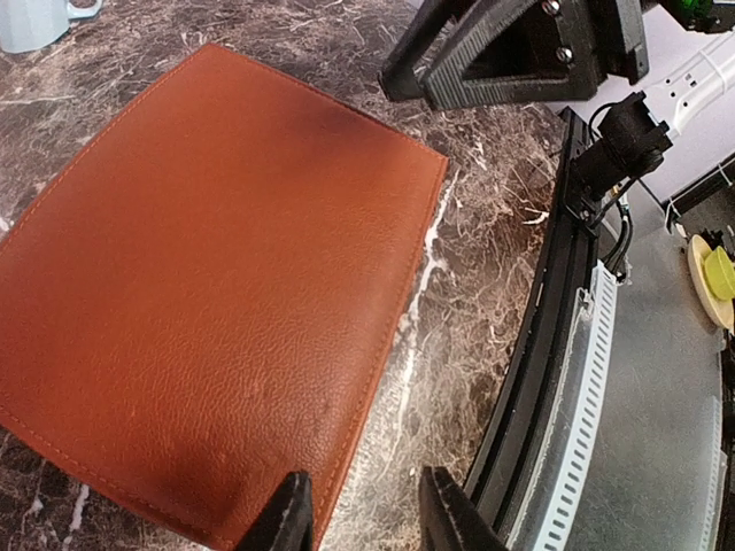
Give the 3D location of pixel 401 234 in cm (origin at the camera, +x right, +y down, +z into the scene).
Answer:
(2.1, -2.1, 19.2)

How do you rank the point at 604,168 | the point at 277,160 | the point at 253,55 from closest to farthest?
the point at 277,160 < the point at 253,55 < the point at 604,168

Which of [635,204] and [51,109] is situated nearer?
[51,109]

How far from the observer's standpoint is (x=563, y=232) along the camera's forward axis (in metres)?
0.408

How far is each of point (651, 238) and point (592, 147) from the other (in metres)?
0.225

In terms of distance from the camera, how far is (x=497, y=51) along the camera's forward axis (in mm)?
159

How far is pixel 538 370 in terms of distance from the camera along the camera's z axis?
0.308 m

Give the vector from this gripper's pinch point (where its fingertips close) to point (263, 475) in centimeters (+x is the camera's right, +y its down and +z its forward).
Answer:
(-3.5, 1.5, 3.0)

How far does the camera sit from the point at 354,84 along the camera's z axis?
1.223 ft

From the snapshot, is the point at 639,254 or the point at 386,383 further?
the point at 639,254

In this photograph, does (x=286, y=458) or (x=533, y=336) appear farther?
(x=533, y=336)

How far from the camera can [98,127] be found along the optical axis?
244 millimetres

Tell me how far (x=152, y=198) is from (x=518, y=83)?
15.7 cm

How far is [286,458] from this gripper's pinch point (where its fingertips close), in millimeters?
46

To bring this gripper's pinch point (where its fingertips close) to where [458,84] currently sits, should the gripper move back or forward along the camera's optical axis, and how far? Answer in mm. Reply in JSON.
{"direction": "forward", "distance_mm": 35}

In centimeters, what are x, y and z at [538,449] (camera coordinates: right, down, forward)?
(14.5, 13.8, 27.4)

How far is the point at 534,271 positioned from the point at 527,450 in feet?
0.561

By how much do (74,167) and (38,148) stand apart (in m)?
0.143

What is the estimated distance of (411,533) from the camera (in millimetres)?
214

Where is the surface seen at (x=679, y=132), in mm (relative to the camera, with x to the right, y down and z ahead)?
(367, -165, 324)

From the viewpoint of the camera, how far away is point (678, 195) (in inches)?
22.74

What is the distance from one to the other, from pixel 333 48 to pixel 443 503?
1.448ft

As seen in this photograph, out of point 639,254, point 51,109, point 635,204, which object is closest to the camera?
point 51,109

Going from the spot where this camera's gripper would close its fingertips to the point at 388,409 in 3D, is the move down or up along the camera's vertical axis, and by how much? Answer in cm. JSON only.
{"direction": "down", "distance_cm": 3.1}

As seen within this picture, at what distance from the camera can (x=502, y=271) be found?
33.9 centimetres

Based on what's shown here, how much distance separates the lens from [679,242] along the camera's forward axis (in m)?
0.583

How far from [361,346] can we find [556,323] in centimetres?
26.2
